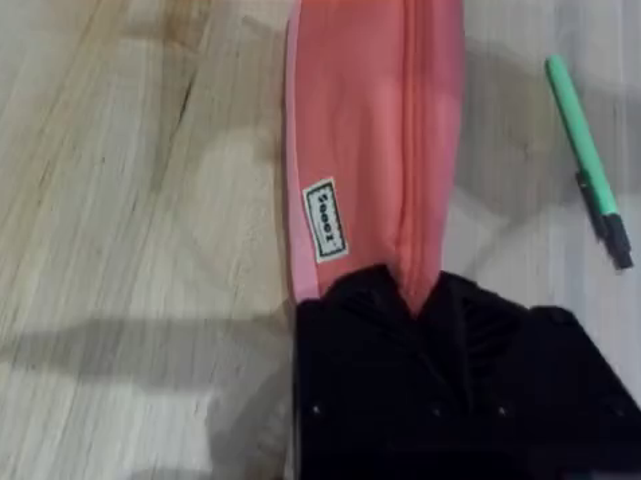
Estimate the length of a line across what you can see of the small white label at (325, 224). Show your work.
Actual size ≈ 3.3 cm
Edges: (317, 183), (333, 258)
Size in the image = √((333 − 317)² + (258 − 183)²) = 77 px
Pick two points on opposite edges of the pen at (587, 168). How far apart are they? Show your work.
Actual size ≈ 14.3 cm
Edges: (548, 58), (624, 268)
Size in the image = √((624 − 548)² + (268 − 58)²) = 223 px
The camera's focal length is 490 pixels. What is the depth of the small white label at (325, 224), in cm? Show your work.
Depth = focal length × actual size ÷ size in the image = 490 × 3.3 ÷ 77 = 21.0 cm
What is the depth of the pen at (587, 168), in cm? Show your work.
Depth = focal length × actual size ÷ size in the image = 490 × 14.3 ÷ 223 = 31.4 cm
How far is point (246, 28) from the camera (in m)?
0.300
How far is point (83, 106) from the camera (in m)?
0.271
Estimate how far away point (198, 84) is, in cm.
28.5
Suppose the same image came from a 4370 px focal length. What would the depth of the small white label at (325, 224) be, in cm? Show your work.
Depth = focal length × actual size ÷ size in the image = 4370 × 3.3 ÷ 77 = 187.3 cm
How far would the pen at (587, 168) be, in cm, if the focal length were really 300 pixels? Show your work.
Depth = focal length × actual size ÷ size in the image = 300 × 14.3 ÷ 223 = 19.2 cm
